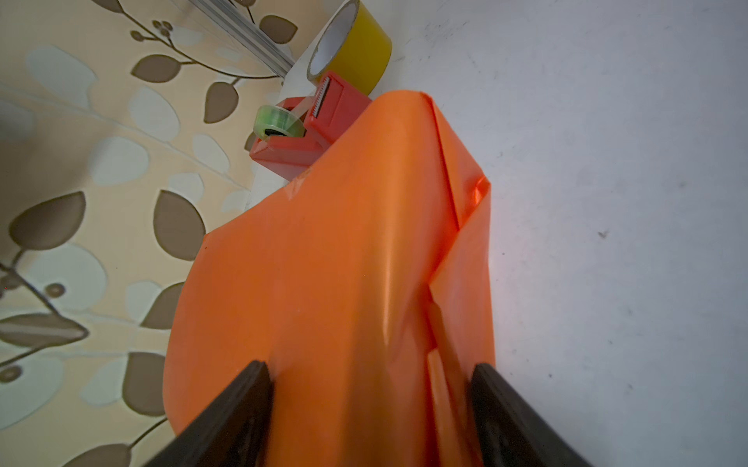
1. Is the paper @ x=343, y=242 left or right of the gripper, and by how much? No need to be exact. Tell me briefly.
Estimate: 9 mm to the left.
2. Which ways, and how much each, should the gripper shift so its fingertips land on the yellow tape roll @ x=355, y=43? No need to be exact. Reply in plain English.
Estimate: 13 mm to the left, 128 mm up and 240 mm forward.
3. How far does the hand need to go straight ahead to be even with the paper @ x=343, y=242? No need to be exact. Answer in a sentence.
It's 18 mm.
